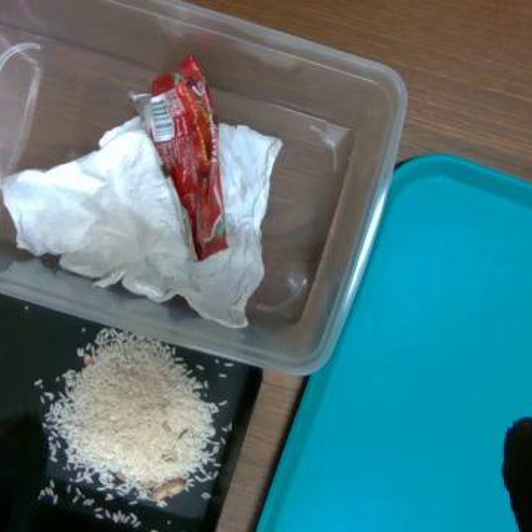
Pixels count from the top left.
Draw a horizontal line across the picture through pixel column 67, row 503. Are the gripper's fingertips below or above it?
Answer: above
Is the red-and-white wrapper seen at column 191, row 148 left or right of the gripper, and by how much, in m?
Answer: left by 0.063 m
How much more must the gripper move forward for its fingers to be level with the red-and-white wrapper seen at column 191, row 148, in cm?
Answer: approximately 27.7 cm
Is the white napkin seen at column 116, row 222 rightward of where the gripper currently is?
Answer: no
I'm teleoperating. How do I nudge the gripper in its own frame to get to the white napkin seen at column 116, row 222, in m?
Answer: left by 0.119 m / down by 0.052 m / forward by 0.258 m
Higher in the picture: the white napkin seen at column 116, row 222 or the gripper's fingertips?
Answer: the white napkin seen at column 116, row 222
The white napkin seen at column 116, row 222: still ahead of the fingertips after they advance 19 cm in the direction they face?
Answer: yes
